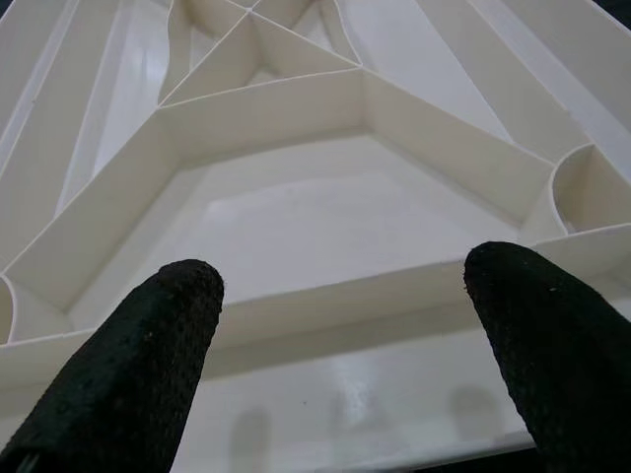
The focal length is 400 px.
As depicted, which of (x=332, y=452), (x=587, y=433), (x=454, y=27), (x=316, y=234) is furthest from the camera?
(x=454, y=27)

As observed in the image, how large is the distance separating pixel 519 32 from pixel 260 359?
254 mm

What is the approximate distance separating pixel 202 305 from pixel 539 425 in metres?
0.07

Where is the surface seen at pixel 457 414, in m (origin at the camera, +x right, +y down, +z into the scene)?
(0.046, 0.059, 0.133)

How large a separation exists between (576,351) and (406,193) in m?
0.14

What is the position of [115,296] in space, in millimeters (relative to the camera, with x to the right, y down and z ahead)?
(-93, 26, 179)

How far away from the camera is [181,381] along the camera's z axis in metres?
0.07

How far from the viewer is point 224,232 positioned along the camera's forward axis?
195 millimetres

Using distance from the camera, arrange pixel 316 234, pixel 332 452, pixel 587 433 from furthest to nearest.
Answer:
1. pixel 316 234
2. pixel 332 452
3. pixel 587 433

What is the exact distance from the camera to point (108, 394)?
56 millimetres

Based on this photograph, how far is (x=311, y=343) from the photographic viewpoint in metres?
0.15

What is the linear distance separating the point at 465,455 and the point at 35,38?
0.38 metres

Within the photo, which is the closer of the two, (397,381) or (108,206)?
(397,381)

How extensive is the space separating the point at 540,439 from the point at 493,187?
0.444 ft

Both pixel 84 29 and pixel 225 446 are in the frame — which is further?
pixel 84 29

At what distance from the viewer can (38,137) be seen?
0.23 m

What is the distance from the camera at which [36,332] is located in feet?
0.51

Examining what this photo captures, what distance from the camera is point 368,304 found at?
0.15 m

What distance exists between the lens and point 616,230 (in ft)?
0.45

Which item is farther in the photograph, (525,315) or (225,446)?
(225,446)

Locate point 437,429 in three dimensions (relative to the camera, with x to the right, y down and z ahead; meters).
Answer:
(0.038, 0.063, 0.131)

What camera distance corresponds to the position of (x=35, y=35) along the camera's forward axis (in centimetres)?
29.9

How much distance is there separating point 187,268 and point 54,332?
0.374ft
